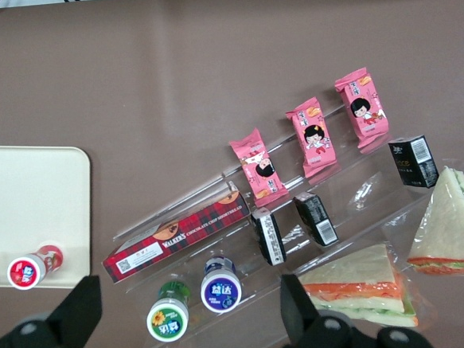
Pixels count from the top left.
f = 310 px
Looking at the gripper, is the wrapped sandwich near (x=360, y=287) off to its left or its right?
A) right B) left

A

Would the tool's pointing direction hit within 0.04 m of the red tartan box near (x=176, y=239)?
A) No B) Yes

A

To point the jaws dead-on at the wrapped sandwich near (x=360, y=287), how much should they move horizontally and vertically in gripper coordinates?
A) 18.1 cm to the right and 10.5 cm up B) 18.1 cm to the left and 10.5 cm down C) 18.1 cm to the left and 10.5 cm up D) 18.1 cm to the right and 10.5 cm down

D

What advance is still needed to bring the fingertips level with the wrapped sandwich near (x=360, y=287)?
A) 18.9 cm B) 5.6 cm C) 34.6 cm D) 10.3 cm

A

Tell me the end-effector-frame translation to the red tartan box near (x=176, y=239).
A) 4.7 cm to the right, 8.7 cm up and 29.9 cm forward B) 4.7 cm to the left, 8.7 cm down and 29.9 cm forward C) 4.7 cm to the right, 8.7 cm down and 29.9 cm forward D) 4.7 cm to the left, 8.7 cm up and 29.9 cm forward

B

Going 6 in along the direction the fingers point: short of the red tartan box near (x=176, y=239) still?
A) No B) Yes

B

